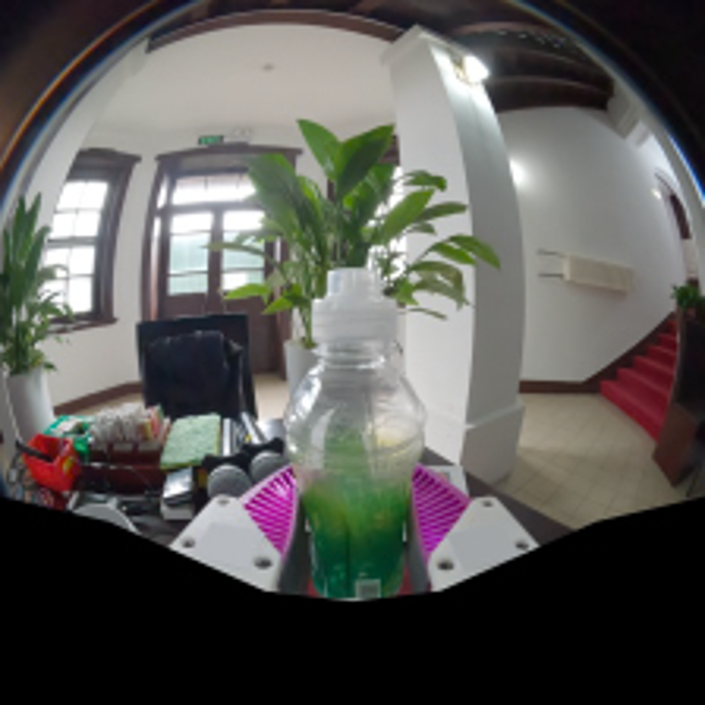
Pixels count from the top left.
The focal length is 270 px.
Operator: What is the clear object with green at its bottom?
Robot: It is a plastic bottle.
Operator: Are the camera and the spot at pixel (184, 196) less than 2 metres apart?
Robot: nope
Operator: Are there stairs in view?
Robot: Yes, there is a staircase on the right side.
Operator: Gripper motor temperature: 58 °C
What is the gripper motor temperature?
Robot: 58 °C
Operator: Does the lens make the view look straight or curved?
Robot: Curved, like a fisheye view.
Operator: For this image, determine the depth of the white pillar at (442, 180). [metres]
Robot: 0.45 metres
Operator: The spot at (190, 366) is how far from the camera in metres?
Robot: 0.73 metres
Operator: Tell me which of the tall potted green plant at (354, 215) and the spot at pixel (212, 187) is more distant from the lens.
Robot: the spot at pixel (212, 187)
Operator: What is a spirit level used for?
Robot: It is used to check whether a surface is level or plumb.
